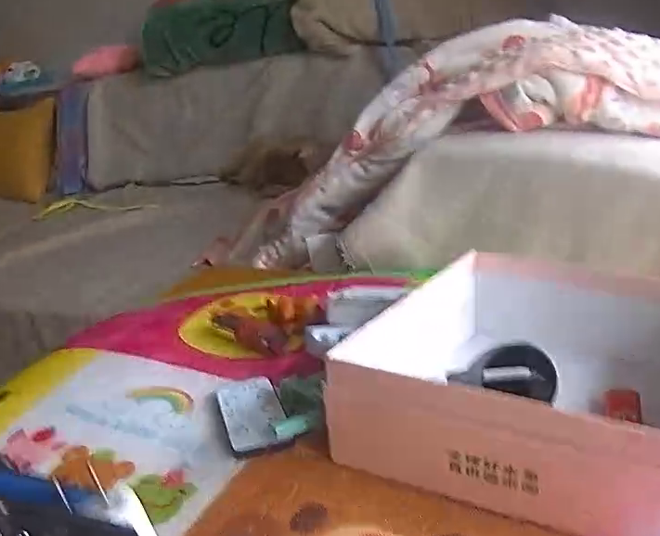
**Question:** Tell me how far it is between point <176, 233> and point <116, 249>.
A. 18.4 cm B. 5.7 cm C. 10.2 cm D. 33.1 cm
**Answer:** C.

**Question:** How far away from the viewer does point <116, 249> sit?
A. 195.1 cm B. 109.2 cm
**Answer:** B.

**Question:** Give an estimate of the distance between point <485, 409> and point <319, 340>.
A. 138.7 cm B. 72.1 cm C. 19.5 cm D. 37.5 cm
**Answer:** C.

